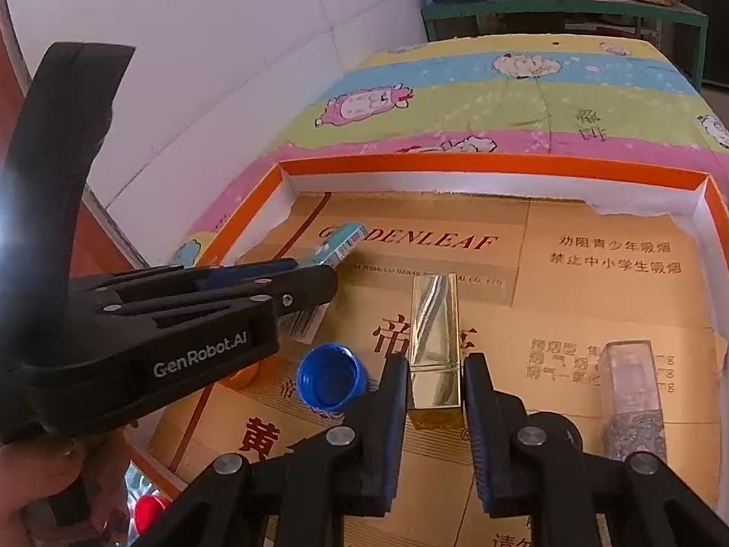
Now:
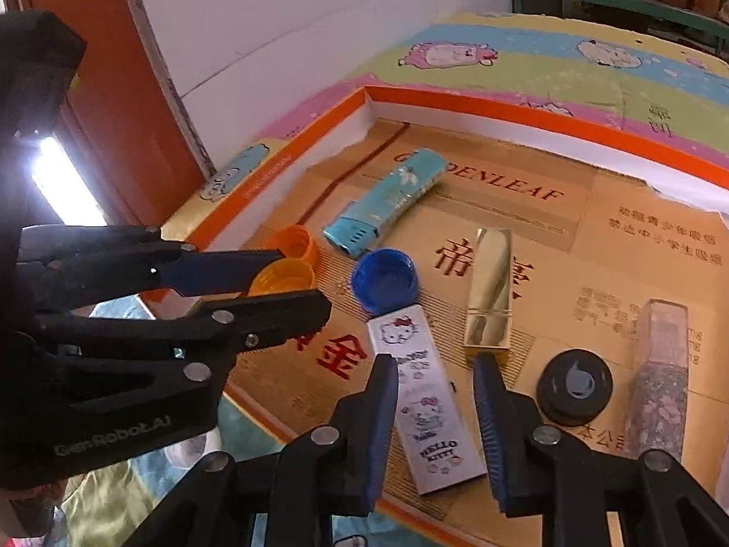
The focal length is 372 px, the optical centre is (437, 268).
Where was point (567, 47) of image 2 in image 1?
[482, 67]
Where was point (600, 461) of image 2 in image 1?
on the gripper
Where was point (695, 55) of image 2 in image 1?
[615, 43]
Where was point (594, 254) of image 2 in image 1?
[539, 300]
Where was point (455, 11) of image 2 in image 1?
[368, 53]
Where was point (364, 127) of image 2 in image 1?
[287, 205]
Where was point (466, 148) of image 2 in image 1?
[390, 208]
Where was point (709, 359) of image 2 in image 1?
[685, 381]
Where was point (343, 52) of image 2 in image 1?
[259, 123]
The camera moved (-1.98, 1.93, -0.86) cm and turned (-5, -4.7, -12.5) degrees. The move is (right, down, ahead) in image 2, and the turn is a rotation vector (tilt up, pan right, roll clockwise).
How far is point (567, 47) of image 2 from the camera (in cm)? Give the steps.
In image 1: (482, 67)
Lens distortion: too large to triangulate
Estimated depth ≈ 39.1 cm
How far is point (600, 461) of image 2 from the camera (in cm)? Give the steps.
In image 1: it moves with the camera, so can't triangulate
Estimated depth ≈ 7.2 cm
